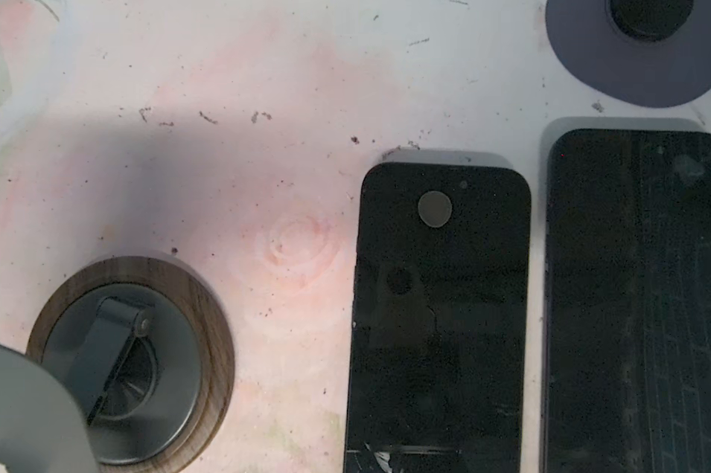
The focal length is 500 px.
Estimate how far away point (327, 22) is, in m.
0.24
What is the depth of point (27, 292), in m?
0.23
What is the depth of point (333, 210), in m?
0.23
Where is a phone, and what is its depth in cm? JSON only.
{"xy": [441, 251], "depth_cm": 21.6}
